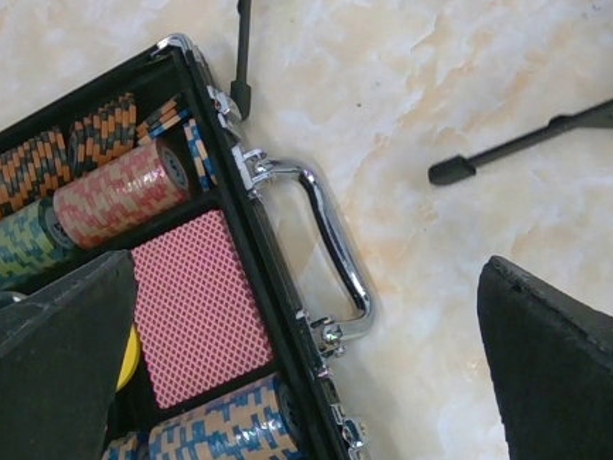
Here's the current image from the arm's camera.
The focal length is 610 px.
How far does point (x=149, y=71) lie from the point of view of this shot?
=> 357 millimetres
How far does point (x=438, y=275) lie from the point of view of this shot?
=> 314 millimetres
Which is farther away in this picture, point (x=544, y=314) or point (x=179, y=169)?
=> Point (x=179, y=169)
distance camera point (x=425, y=230)
=> 321 millimetres
Please tell me the depth of point (x=186, y=62) as seen from the camera.
=> 343 millimetres
What's the range from the camera to point (x=283, y=313)?
=> 292 millimetres
Find the distance between point (x=186, y=62) and point (x=179, y=169).
=> 63 millimetres
